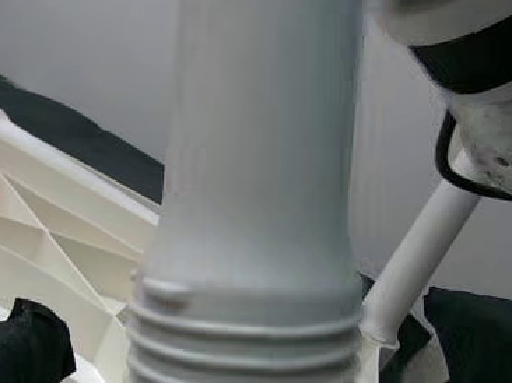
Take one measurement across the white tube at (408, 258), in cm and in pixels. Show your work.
Physical size ≈ 4.1 cm
Endpoints: (395, 251), (433, 272)
Size in the image = √((433 - 395)² + (272 - 251)²) = 43 px
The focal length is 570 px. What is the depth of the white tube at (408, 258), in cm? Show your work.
Depth = focal length × physical size / size in the image = 570 × 4.1 / 43 = 54.3 cm
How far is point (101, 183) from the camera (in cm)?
49.7
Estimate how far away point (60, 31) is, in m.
0.89
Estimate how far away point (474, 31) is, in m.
0.16
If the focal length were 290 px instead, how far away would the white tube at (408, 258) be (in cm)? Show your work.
Depth = focal length × physical size / size in the image = 290 × 4.1 / 43 = 27.7 cm
